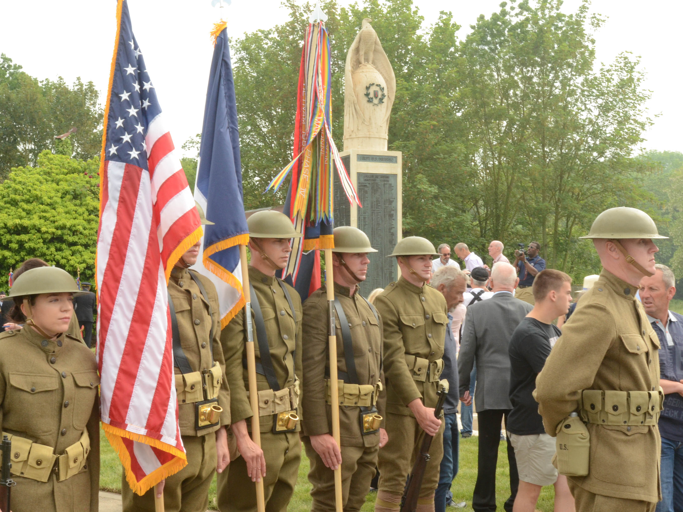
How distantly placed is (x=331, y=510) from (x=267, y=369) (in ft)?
4.02

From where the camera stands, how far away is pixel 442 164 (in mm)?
26967

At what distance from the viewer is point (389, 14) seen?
29.1 m

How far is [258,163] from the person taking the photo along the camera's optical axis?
28.7 metres

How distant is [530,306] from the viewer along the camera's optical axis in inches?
249

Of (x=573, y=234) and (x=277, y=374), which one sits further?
(x=573, y=234)

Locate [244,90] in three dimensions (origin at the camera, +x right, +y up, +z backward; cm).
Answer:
(-416, 710, -3007)

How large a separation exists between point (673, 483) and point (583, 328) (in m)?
2.35

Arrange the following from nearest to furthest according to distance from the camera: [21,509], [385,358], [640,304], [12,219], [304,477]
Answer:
[21,509]
[640,304]
[385,358]
[304,477]
[12,219]

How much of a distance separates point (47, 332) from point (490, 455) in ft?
13.3

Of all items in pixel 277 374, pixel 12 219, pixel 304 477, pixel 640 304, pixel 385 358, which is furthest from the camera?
pixel 12 219

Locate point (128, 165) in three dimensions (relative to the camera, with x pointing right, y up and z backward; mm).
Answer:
(-1184, 504, -3905)

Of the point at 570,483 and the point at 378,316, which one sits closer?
the point at 570,483

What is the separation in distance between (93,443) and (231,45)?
3215 cm

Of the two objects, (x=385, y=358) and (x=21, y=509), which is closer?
(x=21, y=509)

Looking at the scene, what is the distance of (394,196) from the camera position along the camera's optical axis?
13.5 m

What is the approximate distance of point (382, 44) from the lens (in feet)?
92.3

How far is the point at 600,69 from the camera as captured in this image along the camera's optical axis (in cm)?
2659

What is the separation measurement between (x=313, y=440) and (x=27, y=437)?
197cm

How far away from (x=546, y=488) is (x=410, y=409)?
270 centimetres

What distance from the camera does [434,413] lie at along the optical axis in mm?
5268

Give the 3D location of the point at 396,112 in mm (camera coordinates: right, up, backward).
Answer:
(2087, 5478, -26670)

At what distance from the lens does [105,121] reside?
12.8ft
